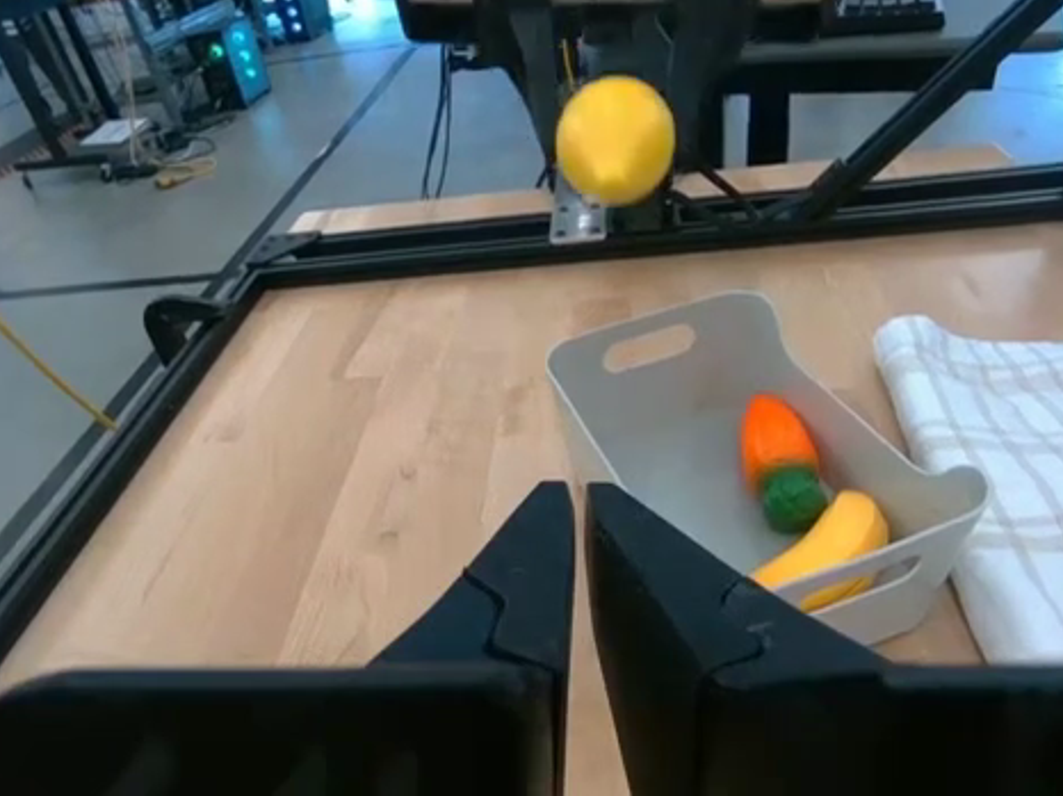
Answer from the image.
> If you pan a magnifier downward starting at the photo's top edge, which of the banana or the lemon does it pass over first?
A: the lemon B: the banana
A
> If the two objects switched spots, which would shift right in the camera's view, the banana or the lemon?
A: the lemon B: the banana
A
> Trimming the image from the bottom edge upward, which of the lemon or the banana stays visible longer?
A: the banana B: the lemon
B
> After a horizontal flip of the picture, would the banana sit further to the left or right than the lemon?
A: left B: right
A
